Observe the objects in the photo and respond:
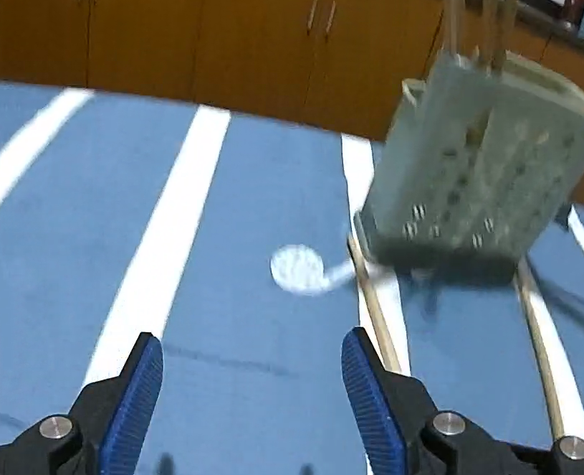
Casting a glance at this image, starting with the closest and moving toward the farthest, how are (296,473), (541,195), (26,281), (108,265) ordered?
(296,473) < (26,281) < (108,265) < (541,195)

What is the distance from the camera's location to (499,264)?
305 mm

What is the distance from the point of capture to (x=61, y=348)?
188 millimetres

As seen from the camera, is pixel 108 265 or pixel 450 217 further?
pixel 450 217

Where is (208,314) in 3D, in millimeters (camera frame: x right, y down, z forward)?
(-43, 41, 228)

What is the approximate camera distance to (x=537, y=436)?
8.33 inches

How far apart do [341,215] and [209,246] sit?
0.344 ft

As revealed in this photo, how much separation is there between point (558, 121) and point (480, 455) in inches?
8.77

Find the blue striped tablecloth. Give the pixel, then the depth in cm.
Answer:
(4,265), 21.1 cm

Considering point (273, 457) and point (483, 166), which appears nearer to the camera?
point (273, 457)

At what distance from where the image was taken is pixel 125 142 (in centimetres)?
32.6

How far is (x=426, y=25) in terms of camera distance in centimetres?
128.1

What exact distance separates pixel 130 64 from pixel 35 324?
4.606 feet

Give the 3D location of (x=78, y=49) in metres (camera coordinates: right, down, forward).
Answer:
(-0.735, -0.657, 1.315)

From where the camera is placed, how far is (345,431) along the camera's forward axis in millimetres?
195

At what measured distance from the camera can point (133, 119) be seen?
1.156 feet

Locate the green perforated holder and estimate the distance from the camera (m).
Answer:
(484, 165), 0.241 m

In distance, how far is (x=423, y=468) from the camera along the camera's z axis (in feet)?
0.220

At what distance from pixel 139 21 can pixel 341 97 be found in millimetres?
729
